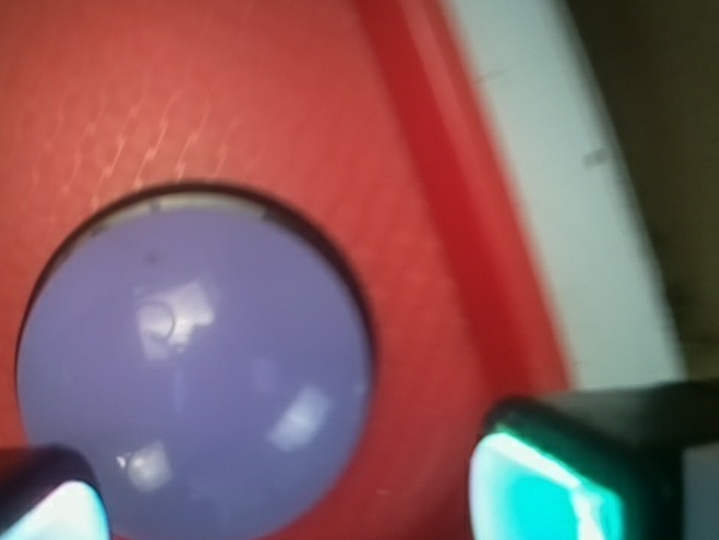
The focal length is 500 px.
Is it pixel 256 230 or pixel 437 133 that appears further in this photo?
pixel 437 133

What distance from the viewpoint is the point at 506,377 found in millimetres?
138

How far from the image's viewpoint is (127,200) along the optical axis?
0.12 meters

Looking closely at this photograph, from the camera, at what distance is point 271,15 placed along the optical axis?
13.0 cm

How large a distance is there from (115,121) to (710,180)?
160mm

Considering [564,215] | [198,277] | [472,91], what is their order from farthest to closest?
[564,215]
[472,91]
[198,277]

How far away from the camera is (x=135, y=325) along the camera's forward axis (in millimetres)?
89

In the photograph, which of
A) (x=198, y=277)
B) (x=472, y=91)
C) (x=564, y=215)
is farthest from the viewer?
(x=564, y=215)

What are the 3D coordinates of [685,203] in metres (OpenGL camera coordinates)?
(0.093, 0.019, -0.149)

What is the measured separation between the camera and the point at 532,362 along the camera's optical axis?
0.13 m

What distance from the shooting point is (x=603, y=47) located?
150 millimetres

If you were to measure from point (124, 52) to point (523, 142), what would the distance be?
11.2cm

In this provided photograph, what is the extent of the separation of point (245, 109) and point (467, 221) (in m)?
0.06

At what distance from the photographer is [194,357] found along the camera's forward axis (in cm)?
9.2

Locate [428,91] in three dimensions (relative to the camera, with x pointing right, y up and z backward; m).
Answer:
(0.017, 0.044, -0.126)

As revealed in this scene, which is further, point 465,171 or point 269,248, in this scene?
point 465,171

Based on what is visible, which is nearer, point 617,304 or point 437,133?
point 437,133

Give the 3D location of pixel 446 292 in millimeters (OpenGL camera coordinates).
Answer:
(24, -6, -142)

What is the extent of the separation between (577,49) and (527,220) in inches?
2.11

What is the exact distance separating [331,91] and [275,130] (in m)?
0.02

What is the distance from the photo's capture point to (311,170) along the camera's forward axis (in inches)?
5.25

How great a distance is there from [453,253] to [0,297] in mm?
120

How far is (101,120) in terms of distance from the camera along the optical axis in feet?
0.40
